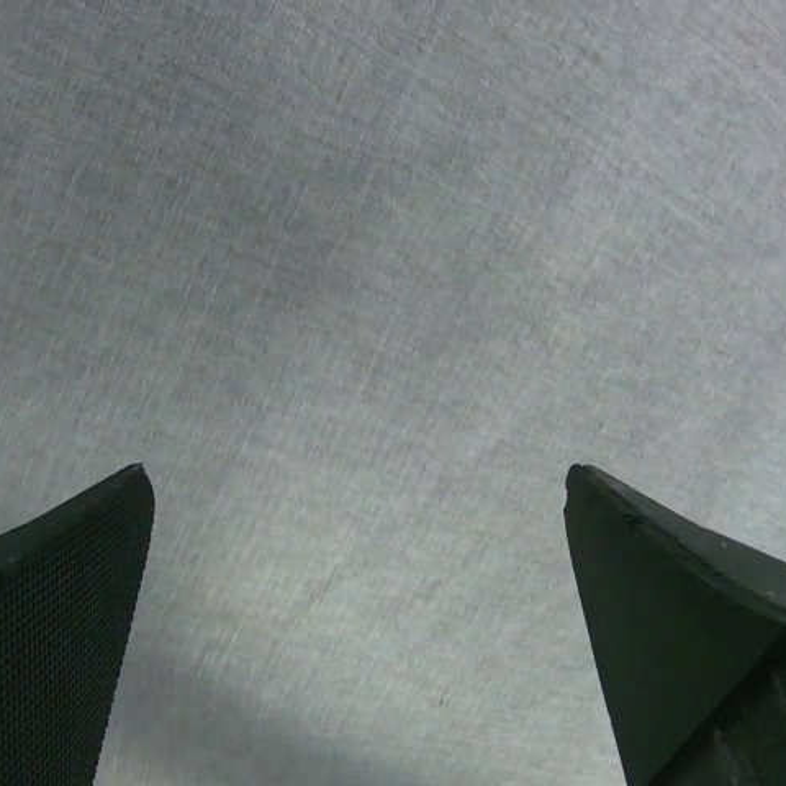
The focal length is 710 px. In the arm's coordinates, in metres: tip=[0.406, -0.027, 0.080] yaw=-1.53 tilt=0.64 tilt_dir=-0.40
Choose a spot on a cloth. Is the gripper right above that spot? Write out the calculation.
Cloth: at (359, 257)
Spot straight below the gripper: (296, 403)
Offset right in the image ≈ 0.018 m
Offset up in the image ≈ 0.040 m
Image right, in the arm's axes = (cos(yaw), sin(yaw)) = (cos(-1.53), sin(-1.53)) = (0.041, -0.999)
Image up, in the arm's axes = (-sin(yaw), cos(yaw)) = (0.999, 0.041)
Move = offset right × image right + offset up × image up = 0.018 × (0.041, -0.999) + 0.040 × (0.999, 0.041) = (0.041, -0.016) m
Target = tip + move = (0.406, -0.027) + (0.041, -0.016) = (0.447, -0.043) m
Distance to move = √(0.041² + (-0.016)²) = 0.044 m
Lined up (within 0.02 m)? 0.044 ≥ 0.02, so no
